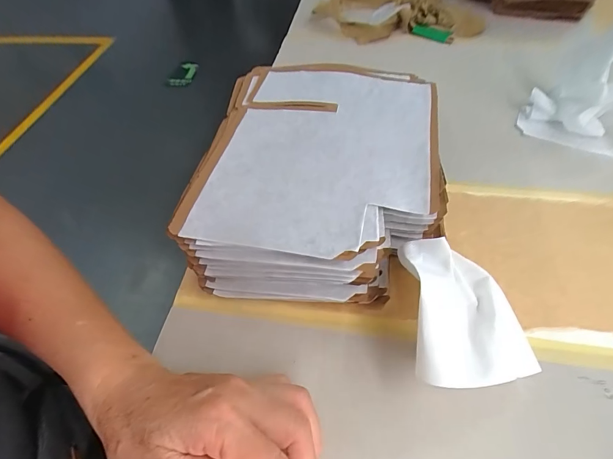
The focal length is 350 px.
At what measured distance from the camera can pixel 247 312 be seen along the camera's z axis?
297 mm

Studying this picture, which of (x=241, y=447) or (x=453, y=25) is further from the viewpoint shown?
(x=453, y=25)

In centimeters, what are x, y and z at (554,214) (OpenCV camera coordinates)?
(25.1, -1.5, 35.1)

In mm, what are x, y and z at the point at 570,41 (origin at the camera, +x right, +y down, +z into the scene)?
(415, -296, 544)

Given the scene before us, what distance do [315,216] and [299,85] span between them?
0.215 m

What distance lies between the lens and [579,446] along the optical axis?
9.00 inches

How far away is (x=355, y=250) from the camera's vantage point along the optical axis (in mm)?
237

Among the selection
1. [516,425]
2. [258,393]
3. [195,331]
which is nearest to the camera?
[258,393]

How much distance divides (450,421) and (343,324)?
0.333 feet

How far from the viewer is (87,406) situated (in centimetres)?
20.9

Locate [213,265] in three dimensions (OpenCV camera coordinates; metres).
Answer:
(-0.071, 0.028, 0.265)

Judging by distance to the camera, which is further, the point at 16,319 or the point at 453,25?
the point at 453,25

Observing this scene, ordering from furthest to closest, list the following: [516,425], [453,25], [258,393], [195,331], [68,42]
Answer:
[68,42], [453,25], [195,331], [516,425], [258,393]

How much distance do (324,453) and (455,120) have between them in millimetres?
639

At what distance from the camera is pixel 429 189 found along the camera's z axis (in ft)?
0.889

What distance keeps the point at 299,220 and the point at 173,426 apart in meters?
0.152

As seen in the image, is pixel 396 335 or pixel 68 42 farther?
pixel 68 42

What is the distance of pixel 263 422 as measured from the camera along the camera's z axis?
20.2 cm

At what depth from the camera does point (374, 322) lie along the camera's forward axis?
29.1 centimetres

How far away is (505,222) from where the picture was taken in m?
0.350

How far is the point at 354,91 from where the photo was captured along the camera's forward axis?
1.203ft

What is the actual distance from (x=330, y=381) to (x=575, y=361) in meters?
0.187
